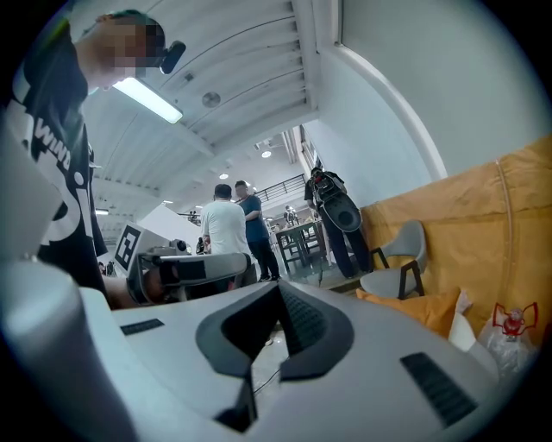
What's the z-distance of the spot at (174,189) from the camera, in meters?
2.269
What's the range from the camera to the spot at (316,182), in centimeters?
145.8
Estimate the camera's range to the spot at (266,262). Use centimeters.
197.7
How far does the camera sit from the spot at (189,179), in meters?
2.222
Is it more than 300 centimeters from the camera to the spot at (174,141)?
No
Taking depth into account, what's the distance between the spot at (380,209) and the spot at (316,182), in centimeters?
75.7
